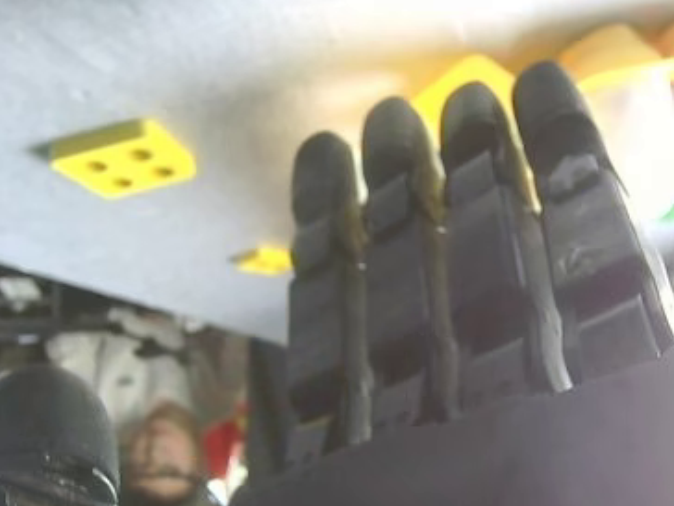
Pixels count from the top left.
Question: I want to know how far the spot at pixel 330,97 is from the camera. Measure in inches.
Answer: about 9.5 inches

Question: I want to know how far the spot at pixel 36,162 is from the camera. Measure in inches.
Answer: about 9.4 inches

Question: I want to know how far the spot at pixel 49,73 is from the camera. Measure in inches.
Answer: about 7.7 inches

Question: I want to know how far the spot at pixel 236,6 is from the camera. Measure in inches.
Answer: about 7.3 inches

Question: I want to know how far the spot at pixel 260,10 is from the camera. Measure in inches.
Answer: about 7.4 inches

